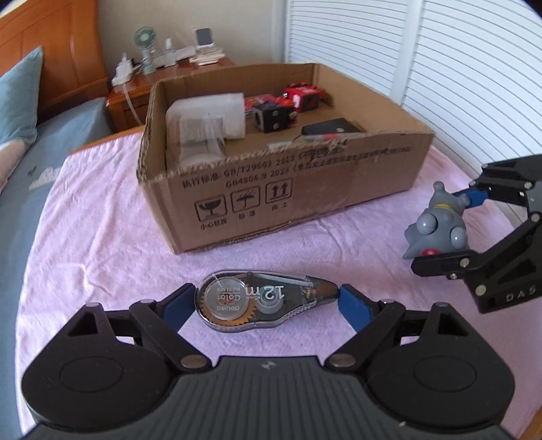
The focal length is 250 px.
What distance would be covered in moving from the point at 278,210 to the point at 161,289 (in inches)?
4.21

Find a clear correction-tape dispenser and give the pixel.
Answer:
(257, 301)

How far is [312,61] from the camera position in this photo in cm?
87.9

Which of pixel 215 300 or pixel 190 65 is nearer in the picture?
pixel 215 300

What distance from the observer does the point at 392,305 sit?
0.09 m

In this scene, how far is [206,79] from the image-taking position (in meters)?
0.30

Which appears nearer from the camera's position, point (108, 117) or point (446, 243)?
point (446, 243)

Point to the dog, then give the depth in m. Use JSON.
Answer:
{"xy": [437, 227], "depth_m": 0.154}

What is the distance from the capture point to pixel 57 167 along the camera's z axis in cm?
43.4

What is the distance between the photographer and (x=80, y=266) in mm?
180

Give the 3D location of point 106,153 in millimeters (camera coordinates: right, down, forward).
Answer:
(-225, -104, 292)

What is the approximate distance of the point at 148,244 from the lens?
198 millimetres

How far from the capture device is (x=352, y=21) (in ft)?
1.89

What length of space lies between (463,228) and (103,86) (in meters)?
1.09

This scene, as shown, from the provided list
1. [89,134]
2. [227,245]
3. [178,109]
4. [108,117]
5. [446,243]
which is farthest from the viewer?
[108,117]

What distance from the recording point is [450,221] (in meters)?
0.15

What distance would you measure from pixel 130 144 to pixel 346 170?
0.944 ft

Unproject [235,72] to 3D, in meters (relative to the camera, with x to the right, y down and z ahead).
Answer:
(-0.045, -0.222, 0.311)

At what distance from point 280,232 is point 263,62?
4.016 ft
